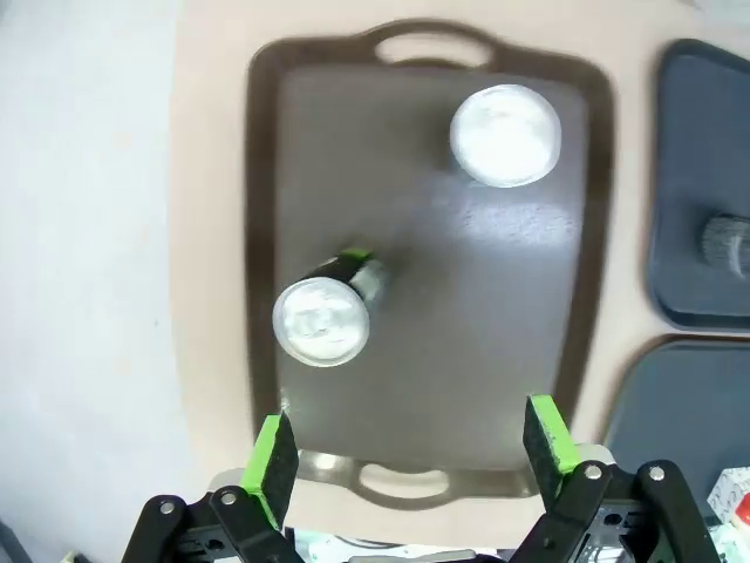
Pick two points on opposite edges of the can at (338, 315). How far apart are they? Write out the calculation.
Actual span ≈ 5.1 cm
Endpoints: (309, 272), (361, 349)
Span in the image = √((361 − 309)² + (349 − 272)²) = 93 px
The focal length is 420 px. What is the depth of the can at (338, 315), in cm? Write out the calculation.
Distance = focal length × actual span ÷ span in the image = 420 × 5.1 ÷ 93 = 23.0 cm
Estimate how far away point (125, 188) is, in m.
0.35
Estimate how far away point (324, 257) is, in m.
0.34
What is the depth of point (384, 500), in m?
0.37
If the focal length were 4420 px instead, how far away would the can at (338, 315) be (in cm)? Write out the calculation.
Distance = focal length × actual span ÷ span in the image = 4420 × 5.1 ÷ 93 = 242.4 cm
